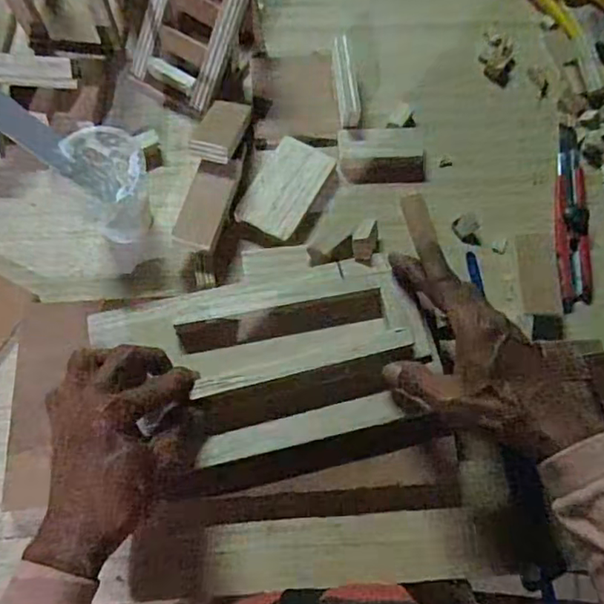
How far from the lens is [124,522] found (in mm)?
336

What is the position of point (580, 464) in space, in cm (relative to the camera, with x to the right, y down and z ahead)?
(16.5, 9.6, 33.7)

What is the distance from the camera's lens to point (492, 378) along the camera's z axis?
0.365 metres

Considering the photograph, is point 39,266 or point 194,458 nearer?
point 194,458

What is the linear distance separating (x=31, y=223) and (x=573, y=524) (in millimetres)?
491

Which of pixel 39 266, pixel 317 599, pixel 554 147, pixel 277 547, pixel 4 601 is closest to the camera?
pixel 4 601

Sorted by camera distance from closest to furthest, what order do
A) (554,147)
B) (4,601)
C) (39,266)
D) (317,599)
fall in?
(4,601), (317,599), (39,266), (554,147)

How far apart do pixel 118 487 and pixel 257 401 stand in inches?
4.56

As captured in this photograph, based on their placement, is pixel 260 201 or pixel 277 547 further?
pixel 260 201

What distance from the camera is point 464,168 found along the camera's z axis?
0.545 metres

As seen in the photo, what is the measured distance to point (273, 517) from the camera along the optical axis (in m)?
0.441

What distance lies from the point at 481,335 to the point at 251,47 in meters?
0.394

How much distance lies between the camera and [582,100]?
57.2 cm

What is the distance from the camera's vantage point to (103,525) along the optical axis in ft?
1.084

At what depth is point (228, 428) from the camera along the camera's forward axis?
0.417 m

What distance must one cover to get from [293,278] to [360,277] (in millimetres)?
56

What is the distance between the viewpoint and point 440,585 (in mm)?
455

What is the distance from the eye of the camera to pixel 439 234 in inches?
20.41

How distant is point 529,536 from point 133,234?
0.404 meters

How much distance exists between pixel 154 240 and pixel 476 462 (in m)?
0.335

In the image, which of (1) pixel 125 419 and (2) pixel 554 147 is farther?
(2) pixel 554 147

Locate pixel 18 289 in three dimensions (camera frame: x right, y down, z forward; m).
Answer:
(-0.246, -0.011, 0.489)

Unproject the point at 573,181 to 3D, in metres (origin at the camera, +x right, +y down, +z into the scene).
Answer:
(0.260, -0.116, 0.542)
